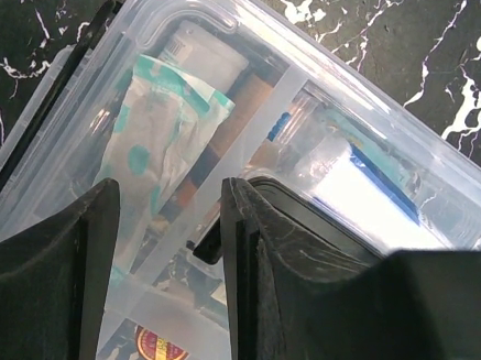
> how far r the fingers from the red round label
The fingertips are 79 mm from the red round label.
